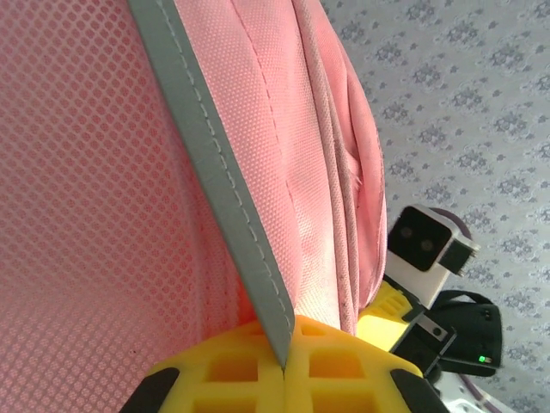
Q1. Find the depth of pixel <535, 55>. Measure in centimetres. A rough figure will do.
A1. 57

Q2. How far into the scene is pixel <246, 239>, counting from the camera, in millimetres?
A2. 67

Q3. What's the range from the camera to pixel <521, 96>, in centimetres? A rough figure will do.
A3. 59

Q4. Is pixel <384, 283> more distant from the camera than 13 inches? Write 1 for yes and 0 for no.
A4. 0

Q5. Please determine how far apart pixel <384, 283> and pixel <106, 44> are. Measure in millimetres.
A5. 229

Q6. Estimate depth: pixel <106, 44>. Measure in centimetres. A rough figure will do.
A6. 8

